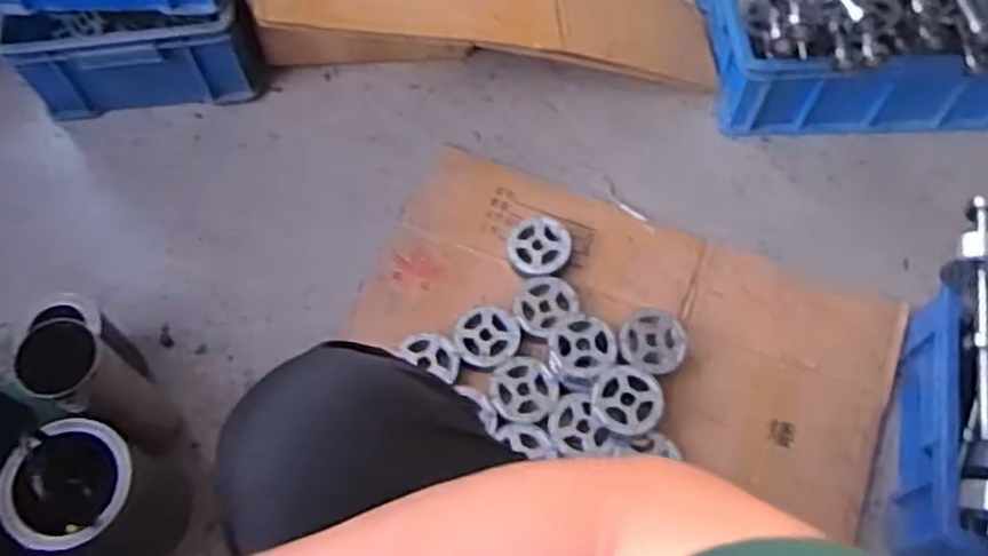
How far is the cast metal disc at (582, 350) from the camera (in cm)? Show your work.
Endpoints: (547, 346), (617, 346)
Real span: about 7.9 cm
Span in pixels = 617 - 547 = 70 px
Focal length: about 850 px
Depth = focal length * real span / span in pixels = 850 * 7.9 / 70 = 95.9 cm
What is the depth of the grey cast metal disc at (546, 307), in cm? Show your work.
Endpoints: (521, 327), (572, 287)
Real span: about 7.7 cm
Span in pixels = sqrt((572 - 521)^2 + (327 - 287)^2) = 65 px
Depth = focal length * real span / span in pixels = 850 * 7.7 / 65 = 100.7 cm
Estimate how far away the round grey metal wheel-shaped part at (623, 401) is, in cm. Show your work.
Endpoints: (590, 400), (664, 400)
Real span: about 8.1 cm
Span in pixels = 664 - 590 = 74 px
Depth = focal length * real span / span in pixels = 850 * 8.1 / 74 = 93.0 cm
